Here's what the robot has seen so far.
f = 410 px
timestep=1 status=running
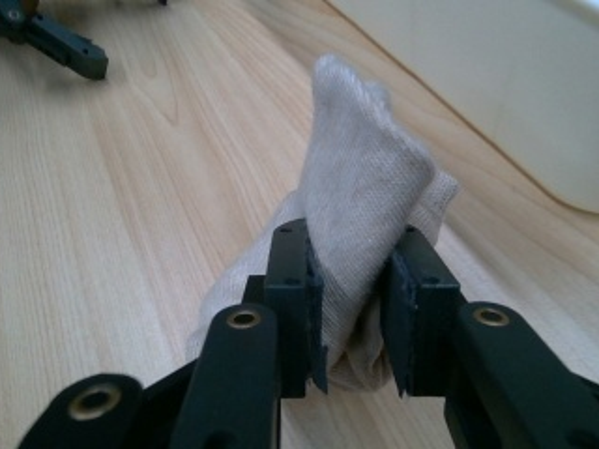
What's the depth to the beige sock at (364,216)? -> 86 millimetres.
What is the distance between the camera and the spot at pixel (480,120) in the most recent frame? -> 173 millimetres.
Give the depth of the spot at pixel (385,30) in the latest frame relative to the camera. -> 207 millimetres.
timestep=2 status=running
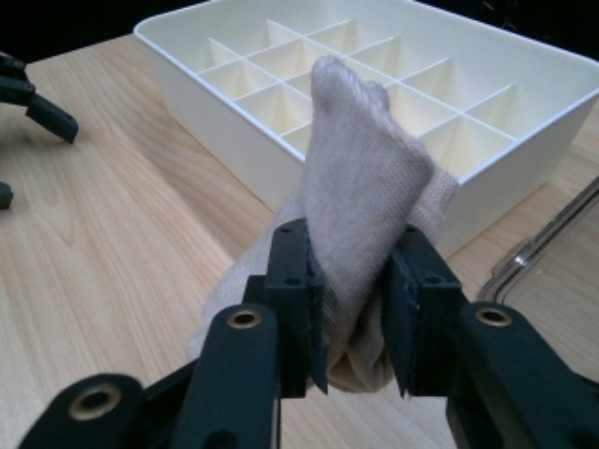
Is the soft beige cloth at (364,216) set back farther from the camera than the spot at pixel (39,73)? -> No.
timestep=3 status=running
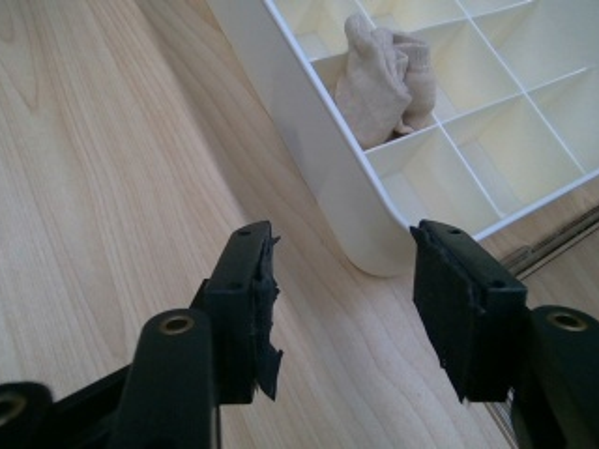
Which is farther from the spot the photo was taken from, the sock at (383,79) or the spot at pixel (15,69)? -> The spot at pixel (15,69).
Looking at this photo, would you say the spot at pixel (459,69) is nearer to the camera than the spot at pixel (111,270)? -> No.
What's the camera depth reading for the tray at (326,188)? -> 204 millimetres.
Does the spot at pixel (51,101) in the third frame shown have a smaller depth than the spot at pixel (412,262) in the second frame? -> No.
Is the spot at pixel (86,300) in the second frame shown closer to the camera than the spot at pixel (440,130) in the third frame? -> No.
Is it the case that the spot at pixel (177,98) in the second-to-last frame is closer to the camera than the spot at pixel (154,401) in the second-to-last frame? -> No.
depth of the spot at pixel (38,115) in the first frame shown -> 251 millimetres.
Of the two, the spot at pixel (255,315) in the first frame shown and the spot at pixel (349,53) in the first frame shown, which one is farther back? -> The spot at pixel (349,53) in the first frame shown.
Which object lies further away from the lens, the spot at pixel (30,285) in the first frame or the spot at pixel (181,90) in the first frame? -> The spot at pixel (181,90) in the first frame.
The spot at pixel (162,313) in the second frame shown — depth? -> 229 millimetres.
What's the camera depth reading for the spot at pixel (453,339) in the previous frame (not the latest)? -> 72 millimetres.
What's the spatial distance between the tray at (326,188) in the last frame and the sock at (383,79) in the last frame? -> 57 millimetres.
